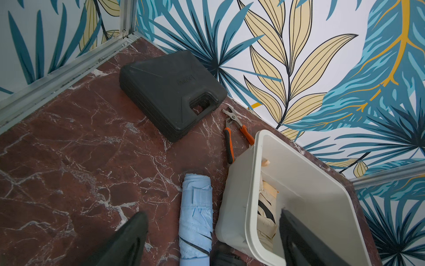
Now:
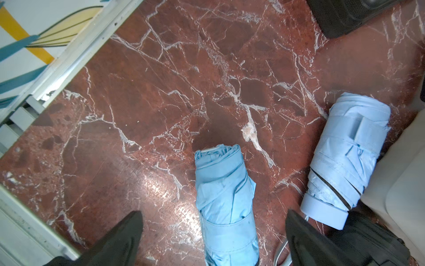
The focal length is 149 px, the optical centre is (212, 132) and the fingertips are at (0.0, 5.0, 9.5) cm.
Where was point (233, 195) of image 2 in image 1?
out of view
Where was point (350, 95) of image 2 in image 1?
[188, 175]
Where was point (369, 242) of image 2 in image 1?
out of view
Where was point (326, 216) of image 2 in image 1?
out of view
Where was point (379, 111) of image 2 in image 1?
[203, 181]
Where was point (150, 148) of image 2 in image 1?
out of view
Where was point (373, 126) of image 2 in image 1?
[201, 191]
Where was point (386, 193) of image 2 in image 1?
[220, 230]
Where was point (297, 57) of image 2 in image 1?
[154, 158]
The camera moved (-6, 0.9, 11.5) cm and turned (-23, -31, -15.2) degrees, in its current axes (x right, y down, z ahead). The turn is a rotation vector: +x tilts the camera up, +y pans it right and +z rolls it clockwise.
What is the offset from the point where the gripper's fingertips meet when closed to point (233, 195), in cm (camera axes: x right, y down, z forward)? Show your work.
Match in image 1: out of view, so can't triangulate
Estimated depth: about 15.1 cm
Right of the camera: about 2.2 cm
Down from the camera: about 6.0 cm
From the fingertips = (right, down, depth) - fingertips = (2.2, 6.0, 15.1) - (0.0, 5.0, 9.5) = (2.2, 1.0, 5.6) cm
Would the fingertips close on that exact spot? no
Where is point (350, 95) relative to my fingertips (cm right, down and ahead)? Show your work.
Match in image 1: (188, 175)
Lens distortion: small
With the camera's turn undone = (188, 175) rotated by (23, 31, 15.2) degrees = (269, 117)
Disparity in x = 269 - 350 = -81 px
Pixels from centre = 269 - 212 = 57 px
Depth = (focal length * move right - pixels from centre * move ahead) / disparity = (149 * (-6) - 57 * 11.5) / (-81) = (-894 - 655.5) / (-81) = -1549.5 / (-81) = 19.1 cm
Right of the camera: about 17.8 cm
Down from the camera: about -4.5 cm
From the fingertips = (right, down, depth) - fingertips = (17.8, -4.5, 19.1) - (0.0, 5.0, 9.5) = (17.8, -9.5, 9.6) cm
Would the fingertips close on that exact spot? no
